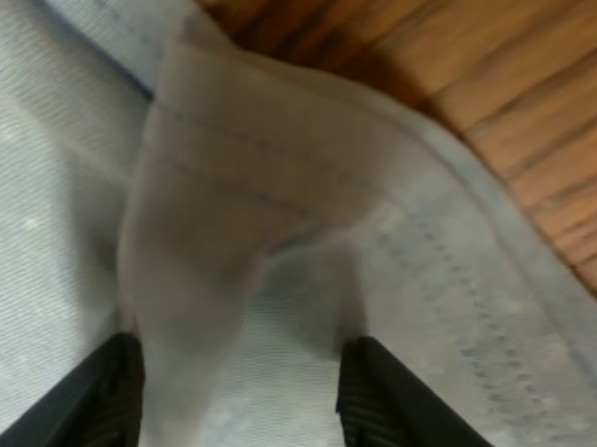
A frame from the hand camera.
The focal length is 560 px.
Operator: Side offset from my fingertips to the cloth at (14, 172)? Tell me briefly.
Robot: Roughly 3.9 cm left for the cloth.
